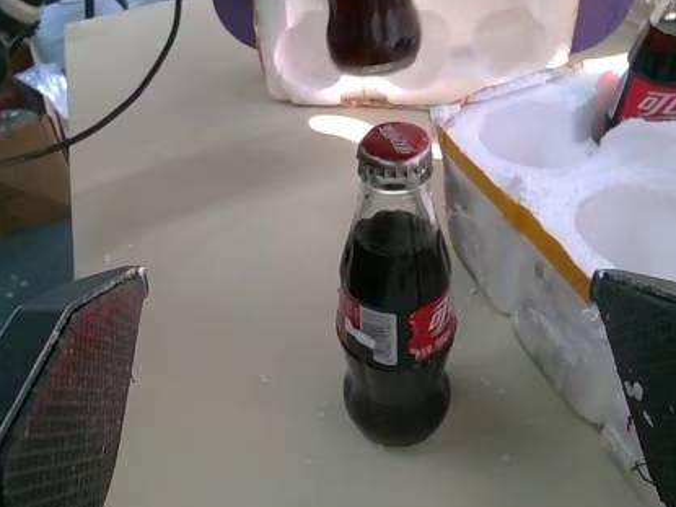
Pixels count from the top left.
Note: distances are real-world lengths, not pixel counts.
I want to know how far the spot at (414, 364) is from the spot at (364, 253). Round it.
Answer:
6 cm.
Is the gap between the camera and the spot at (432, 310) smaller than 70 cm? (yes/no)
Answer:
Yes.
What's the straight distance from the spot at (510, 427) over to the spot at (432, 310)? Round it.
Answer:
11 cm.
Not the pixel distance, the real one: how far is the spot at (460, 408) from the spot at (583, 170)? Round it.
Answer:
14 cm.
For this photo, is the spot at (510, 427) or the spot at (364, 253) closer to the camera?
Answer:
The spot at (364, 253).
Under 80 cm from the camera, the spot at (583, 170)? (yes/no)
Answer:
Yes.
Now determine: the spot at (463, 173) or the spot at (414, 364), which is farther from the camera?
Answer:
The spot at (463, 173).
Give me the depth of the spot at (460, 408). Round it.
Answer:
36 cm.
